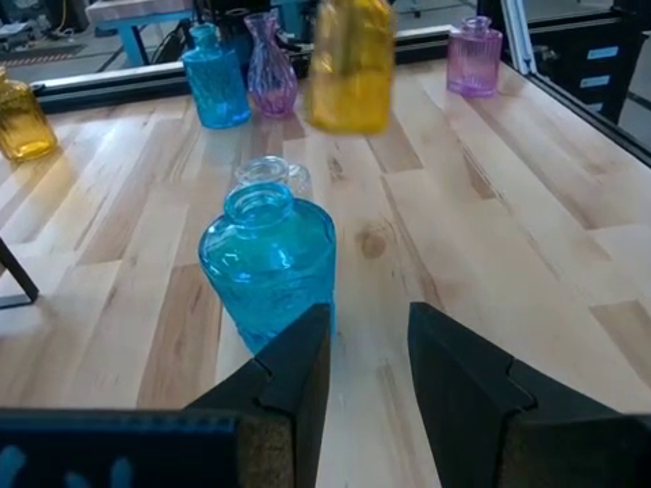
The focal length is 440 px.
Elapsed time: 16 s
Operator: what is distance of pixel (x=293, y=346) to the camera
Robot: ~0.078 m
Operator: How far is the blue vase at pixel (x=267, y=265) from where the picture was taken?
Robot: ~0.205 m
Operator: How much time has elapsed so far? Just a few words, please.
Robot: 16 seconds
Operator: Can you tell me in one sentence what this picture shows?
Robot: A black two-fingered gripper reaches over a light wooden table with blue, yellow, purple and clear glass vases on and above it.
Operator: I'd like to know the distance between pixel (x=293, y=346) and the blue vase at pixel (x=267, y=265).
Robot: ~0.129 m
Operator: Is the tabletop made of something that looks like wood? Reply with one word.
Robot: Yes
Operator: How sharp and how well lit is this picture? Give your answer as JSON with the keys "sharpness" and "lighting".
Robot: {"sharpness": "somewhat soft", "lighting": "bright"}
